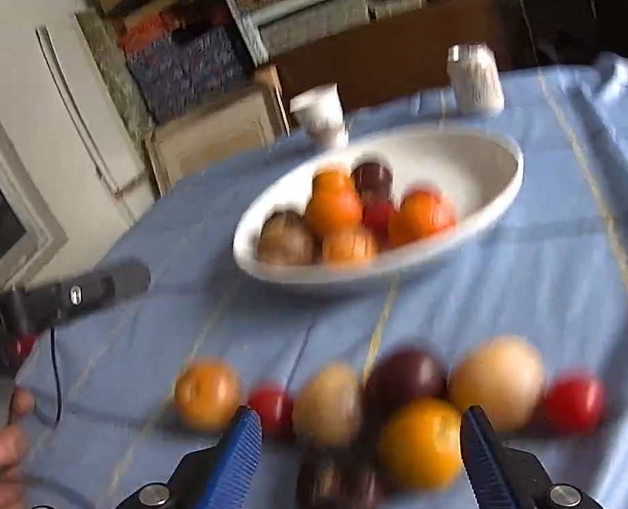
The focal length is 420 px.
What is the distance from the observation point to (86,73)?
1.45 meters

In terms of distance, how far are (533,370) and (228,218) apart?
17.69 inches

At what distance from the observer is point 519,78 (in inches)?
22.37

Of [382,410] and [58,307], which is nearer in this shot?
[58,307]

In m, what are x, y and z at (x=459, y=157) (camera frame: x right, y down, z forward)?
(0.139, -0.098, 0.386)

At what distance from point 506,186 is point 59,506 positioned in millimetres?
421

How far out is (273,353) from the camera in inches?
10.92

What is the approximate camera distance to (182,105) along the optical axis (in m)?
1.68

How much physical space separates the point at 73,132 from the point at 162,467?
1.60 metres

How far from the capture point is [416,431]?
15.1 cm

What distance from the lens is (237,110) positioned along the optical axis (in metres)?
1.48

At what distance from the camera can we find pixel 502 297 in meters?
0.24

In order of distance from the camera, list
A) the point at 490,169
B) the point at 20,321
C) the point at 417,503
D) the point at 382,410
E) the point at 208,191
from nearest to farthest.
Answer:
the point at 20,321 → the point at 417,503 → the point at 382,410 → the point at 490,169 → the point at 208,191

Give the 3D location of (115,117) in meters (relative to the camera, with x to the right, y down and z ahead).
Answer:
(-0.858, -0.603, 1.591)

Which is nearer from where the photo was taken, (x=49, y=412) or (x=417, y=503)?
(x=417, y=503)

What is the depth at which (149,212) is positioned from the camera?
74.4 cm

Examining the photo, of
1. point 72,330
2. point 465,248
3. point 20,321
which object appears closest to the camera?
point 20,321

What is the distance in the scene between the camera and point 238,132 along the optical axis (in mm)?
1505

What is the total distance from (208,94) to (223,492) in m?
1.75

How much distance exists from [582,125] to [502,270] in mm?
272

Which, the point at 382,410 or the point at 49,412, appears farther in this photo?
the point at 49,412

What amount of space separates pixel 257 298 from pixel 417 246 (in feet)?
0.48

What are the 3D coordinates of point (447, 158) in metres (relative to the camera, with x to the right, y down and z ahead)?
(0.131, -0.099, 0.398)
